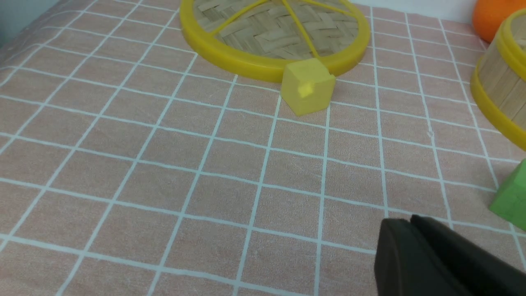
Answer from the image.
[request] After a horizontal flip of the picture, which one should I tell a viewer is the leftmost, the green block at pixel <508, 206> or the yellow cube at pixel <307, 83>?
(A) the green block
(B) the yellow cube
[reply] (A)
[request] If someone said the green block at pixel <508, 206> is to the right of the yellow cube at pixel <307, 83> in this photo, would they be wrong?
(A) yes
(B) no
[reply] (B)
